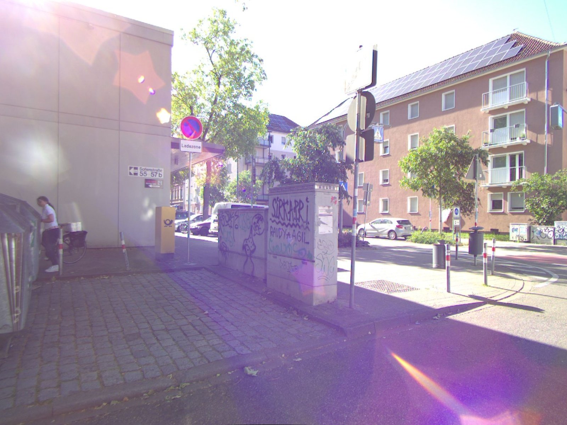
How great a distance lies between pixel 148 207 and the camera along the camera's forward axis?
37.6 feet

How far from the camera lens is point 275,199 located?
636 centimetres

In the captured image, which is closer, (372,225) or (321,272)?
(321,272)

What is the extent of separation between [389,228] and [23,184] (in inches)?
794

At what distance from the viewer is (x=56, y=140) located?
393 inches

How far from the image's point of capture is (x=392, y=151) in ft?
113

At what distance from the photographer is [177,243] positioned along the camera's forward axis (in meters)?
12.7

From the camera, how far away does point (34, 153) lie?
9675 millimetres

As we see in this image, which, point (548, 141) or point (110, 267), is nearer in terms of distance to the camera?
point (110, 267)

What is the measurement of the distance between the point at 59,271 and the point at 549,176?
28139mm

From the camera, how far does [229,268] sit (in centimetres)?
811

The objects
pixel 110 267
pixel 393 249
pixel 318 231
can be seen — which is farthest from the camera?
pixel 393 249

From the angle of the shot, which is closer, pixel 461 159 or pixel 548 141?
pixel 461 159

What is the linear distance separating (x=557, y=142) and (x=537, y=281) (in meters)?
20.8

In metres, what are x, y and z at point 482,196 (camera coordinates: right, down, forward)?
(15.23, -1.17, 27.51)

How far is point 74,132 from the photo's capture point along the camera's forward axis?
1024cm

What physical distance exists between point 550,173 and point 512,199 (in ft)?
12.9

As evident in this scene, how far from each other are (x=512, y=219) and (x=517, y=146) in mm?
4987

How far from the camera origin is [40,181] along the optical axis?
975cm

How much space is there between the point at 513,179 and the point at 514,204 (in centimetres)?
834

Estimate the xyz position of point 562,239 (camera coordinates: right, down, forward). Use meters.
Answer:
(15.65, 1.50, 20.25)

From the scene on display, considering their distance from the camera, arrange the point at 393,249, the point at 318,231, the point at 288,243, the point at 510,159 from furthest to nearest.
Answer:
the point at 510,159, the point at 393,249, the point at 288,243, the point at 318,231

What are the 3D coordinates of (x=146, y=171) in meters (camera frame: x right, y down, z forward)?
(-4.55, -1.31, 11.45)
